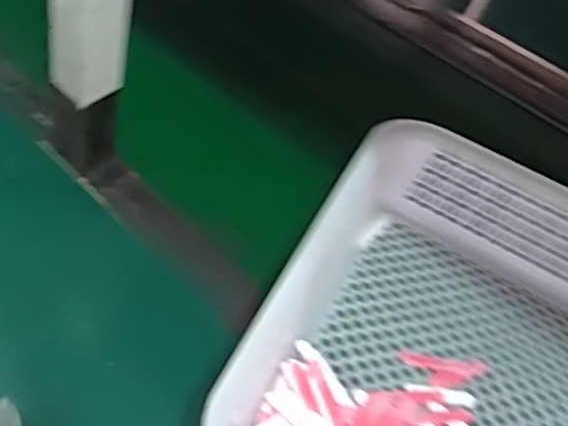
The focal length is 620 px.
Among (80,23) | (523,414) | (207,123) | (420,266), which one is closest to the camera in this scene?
(80,23)

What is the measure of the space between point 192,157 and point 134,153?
0.079 meters

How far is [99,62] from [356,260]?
277mm

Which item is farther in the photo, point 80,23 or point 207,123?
point 207,123

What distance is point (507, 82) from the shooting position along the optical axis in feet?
2.634

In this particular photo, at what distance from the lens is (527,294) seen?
1.968 ft

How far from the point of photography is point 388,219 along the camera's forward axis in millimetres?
604

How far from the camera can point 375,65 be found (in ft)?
2.704

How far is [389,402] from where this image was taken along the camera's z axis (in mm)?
494

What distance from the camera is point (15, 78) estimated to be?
22.84 inches

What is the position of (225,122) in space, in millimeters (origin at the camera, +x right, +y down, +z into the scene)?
(-80, -121, 817)

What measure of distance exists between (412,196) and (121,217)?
26.6 centimetres

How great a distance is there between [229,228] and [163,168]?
0.385 ft

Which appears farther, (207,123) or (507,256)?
(207,123)

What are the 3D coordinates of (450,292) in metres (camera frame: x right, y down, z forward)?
(0.131, 0.064, 0.577)

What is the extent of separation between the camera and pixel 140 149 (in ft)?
2.526

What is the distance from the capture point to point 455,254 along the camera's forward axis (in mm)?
603

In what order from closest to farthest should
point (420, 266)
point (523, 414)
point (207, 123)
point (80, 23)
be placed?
point (80, 23), point (523, 414), point (420, 266), point (207, 123)

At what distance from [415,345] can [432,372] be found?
0.023 m

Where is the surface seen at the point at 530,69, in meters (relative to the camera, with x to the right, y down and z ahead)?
(0.272, -0.170, 0.792)

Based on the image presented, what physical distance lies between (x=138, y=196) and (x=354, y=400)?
0.238m

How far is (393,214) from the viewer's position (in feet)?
1.997

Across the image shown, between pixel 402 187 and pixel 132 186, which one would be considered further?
pixel 402 187
